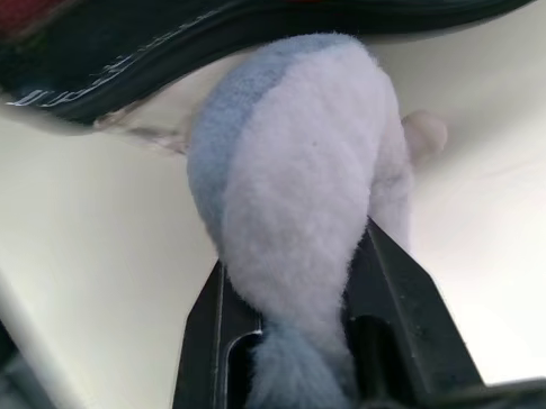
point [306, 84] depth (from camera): 69mm
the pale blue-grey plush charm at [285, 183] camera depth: 63mm
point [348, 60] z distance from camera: 77mm
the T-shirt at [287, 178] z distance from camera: No T-shirt in view
